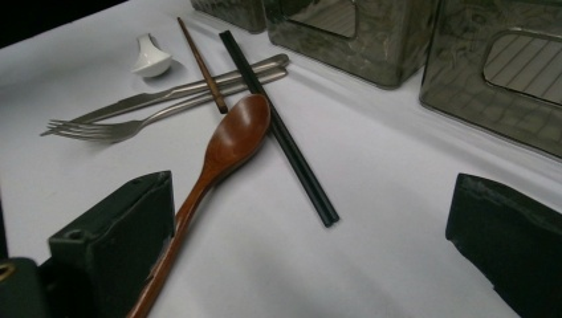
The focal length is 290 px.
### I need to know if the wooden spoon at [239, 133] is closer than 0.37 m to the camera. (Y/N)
Y

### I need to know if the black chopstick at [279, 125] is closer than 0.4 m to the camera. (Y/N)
Y

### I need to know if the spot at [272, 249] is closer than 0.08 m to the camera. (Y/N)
N

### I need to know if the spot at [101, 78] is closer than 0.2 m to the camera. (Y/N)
N

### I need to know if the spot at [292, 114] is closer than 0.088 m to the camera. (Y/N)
N

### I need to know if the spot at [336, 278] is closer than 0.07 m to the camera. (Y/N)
N

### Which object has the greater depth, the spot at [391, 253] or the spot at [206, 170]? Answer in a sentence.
The spot at [206, 170] sits farther back.

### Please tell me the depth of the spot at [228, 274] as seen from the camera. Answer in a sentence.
The camera is 0.144 m from the spot at [228, 274].

